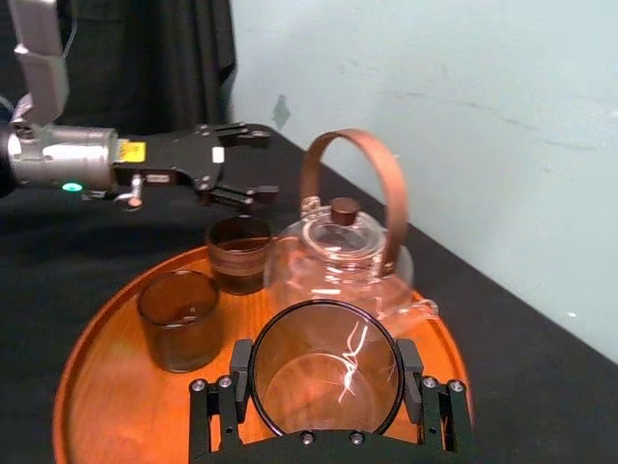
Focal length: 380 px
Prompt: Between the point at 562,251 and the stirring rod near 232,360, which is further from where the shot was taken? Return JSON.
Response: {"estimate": null}

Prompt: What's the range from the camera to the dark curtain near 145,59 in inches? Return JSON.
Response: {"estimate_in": 36.8}

